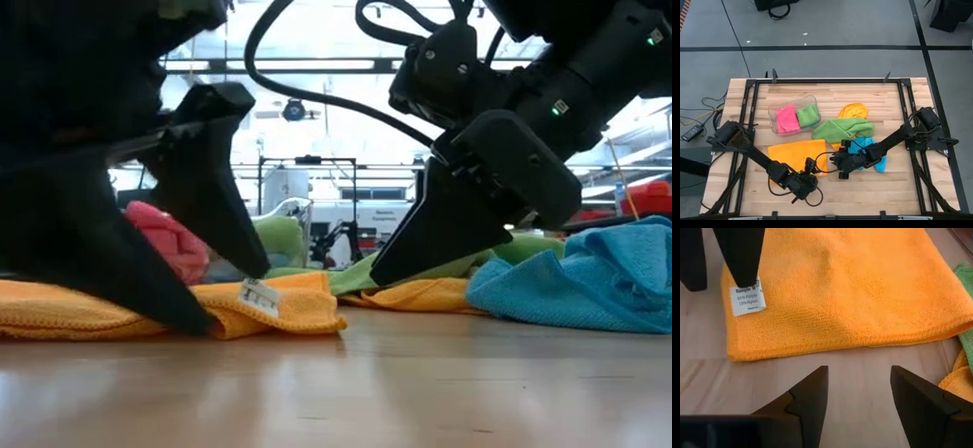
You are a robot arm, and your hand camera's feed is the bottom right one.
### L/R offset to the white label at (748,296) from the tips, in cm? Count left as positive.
7.9

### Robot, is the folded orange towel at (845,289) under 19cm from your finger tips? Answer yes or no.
yes

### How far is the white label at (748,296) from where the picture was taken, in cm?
14.2

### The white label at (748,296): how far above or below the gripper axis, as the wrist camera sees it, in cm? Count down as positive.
-3.4

